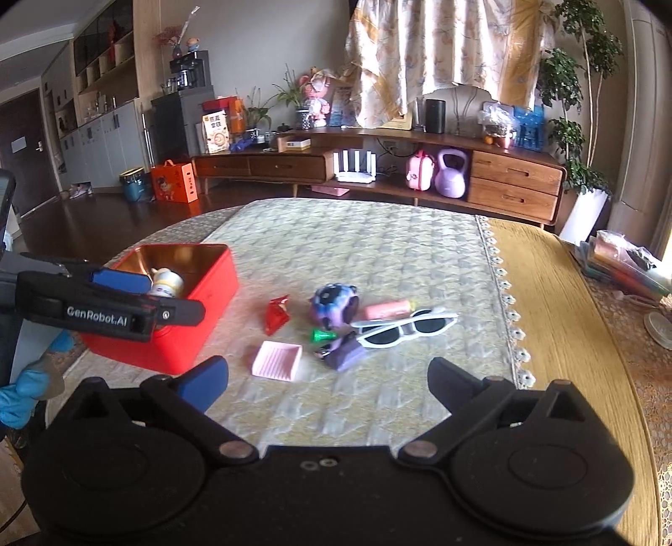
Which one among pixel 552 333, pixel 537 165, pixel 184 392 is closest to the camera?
pixel 184 392

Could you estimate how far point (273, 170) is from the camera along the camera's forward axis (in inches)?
76.62

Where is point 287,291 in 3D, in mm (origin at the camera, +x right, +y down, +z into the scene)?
(-58, 6, 425)

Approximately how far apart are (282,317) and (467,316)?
0.737 ft

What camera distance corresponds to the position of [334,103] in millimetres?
1828

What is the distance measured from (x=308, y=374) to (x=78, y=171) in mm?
4808

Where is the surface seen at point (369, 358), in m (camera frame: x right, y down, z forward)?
(0.041, 0.075, 0.320)

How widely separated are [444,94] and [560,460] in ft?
6.549

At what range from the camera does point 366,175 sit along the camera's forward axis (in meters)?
1.849

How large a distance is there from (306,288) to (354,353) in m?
0.147

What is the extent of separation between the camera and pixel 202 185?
2.329 meters

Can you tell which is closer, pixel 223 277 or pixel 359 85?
pixel 223 277

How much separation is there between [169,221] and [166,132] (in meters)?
0.858

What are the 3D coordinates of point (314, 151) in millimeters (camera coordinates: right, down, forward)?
(-92, -829, 1803)

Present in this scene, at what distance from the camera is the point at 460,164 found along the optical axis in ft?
4.920

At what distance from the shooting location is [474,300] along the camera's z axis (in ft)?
1.277

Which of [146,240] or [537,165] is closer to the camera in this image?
[146,240]

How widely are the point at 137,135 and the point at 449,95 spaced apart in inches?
103.89

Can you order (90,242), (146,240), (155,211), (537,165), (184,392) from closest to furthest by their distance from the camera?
(184,392) < (146,240) < (537,165) < (90,242) < (155,211)

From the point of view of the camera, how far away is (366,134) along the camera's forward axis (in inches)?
65.02

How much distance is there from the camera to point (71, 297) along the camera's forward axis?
0.115 metres

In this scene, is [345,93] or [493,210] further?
[345,93]

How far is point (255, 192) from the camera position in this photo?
2201 millimetres
